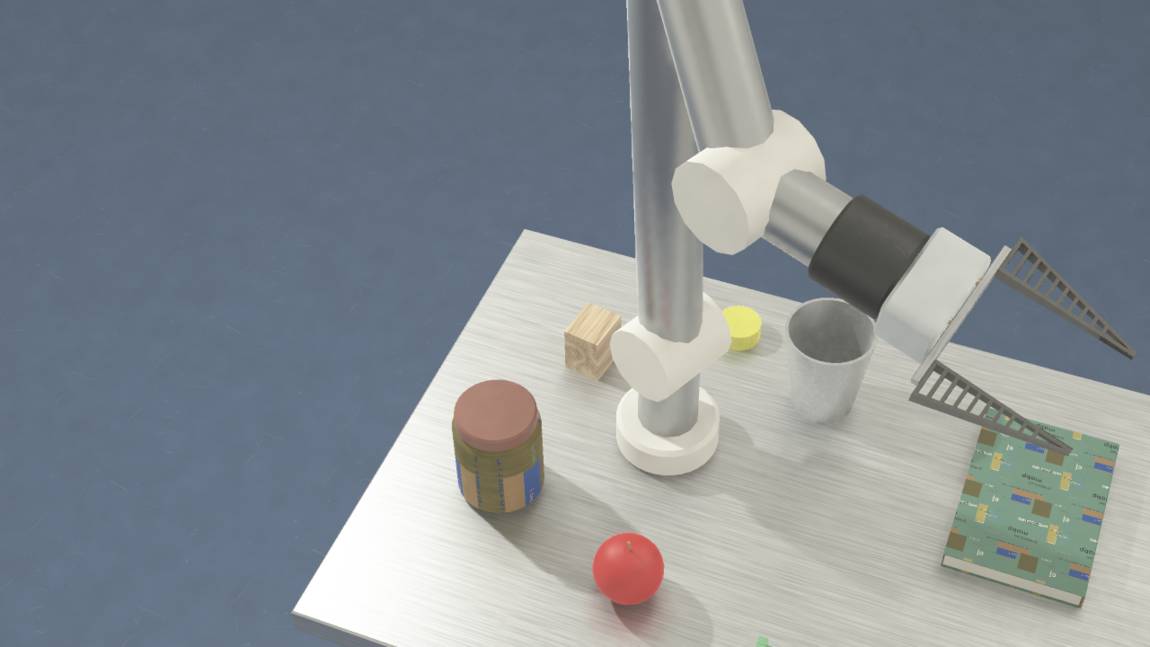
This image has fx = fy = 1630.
1. 14 centimetres wide hole, the jar pass or not
Write 1 for yes and 0 for no.
1
2. Estimate the physical length of the jar from the picture. [cm]
around 12 centimetres
3. Find the depth of the jar. [cm]
around 140 centimetres
